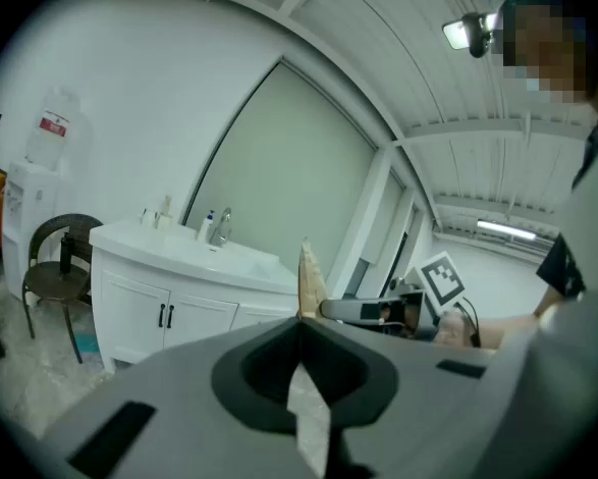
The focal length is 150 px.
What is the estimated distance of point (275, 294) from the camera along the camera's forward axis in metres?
0.71

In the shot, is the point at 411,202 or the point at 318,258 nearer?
the point at 318,258

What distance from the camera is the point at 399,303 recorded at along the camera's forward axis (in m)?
0.15

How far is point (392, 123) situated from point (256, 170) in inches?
66.23

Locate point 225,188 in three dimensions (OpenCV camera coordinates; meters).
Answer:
(-0.540, -0.380, 1.044)

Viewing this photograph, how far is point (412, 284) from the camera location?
16.2cm

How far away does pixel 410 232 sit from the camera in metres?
2.85

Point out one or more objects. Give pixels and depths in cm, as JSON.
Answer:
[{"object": "packet", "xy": [309, 285], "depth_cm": 20.5}]

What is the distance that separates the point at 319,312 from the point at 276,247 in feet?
3.87

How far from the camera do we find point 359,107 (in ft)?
4.30

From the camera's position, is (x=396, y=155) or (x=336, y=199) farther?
(x=396, y=155)

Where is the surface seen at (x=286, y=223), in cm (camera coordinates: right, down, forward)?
(-10.9, -14.1, 135.6)

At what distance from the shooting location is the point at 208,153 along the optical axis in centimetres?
86.1

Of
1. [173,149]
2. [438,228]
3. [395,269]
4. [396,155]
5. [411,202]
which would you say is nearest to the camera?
[173,149]

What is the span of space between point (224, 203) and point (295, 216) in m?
0.62

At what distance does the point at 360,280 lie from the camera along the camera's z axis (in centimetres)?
246.4

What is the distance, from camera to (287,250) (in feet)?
4.65

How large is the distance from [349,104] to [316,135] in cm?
61.2
